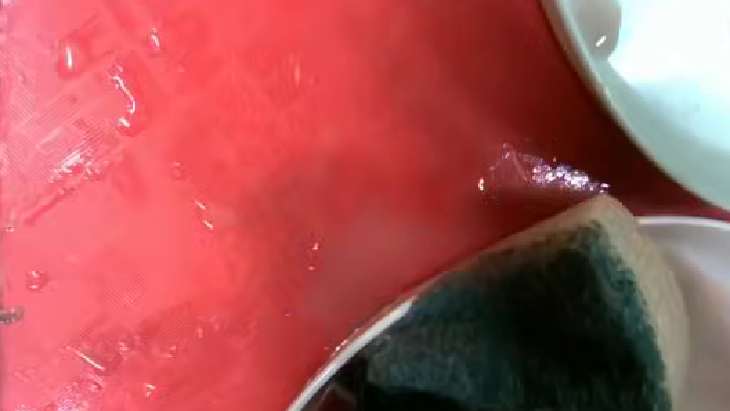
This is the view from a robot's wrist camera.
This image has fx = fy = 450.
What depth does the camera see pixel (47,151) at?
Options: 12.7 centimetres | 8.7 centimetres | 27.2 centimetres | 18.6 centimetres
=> 8.7 centimetres
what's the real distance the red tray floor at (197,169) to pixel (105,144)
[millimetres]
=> 17 millimetres
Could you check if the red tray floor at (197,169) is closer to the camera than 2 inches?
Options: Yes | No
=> No
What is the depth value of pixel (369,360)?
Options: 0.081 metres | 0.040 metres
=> 0.081 metres
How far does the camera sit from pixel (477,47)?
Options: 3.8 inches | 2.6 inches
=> 3.8 inches
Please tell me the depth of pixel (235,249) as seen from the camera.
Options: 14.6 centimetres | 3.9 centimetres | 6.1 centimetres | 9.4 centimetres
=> 9.4 centimetres
